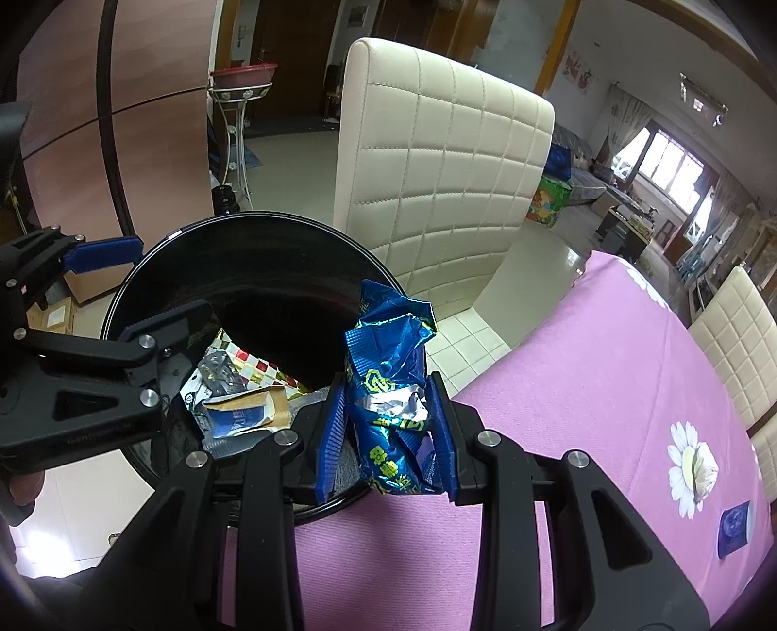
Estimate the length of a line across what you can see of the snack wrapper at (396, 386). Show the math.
Real span ≈ 2.7 cm
Opposite edges: (348, 388), (425, 385)
Span in pixels = √((425 − 348)² + (388 − 385)²) = 77 px
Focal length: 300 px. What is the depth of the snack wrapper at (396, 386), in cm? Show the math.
Distance = focal length × real span ÷ span in pixels = 300 × 2.7 ÷ 77 = 10.5 cm
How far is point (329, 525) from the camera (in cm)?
12.2
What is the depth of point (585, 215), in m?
3.059
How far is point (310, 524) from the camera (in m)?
0.121
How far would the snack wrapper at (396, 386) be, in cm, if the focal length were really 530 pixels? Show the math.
Distance = focal length × real span ÷ span in pixels = 530 × 2.7 ÷ 77 = 18.6 cm
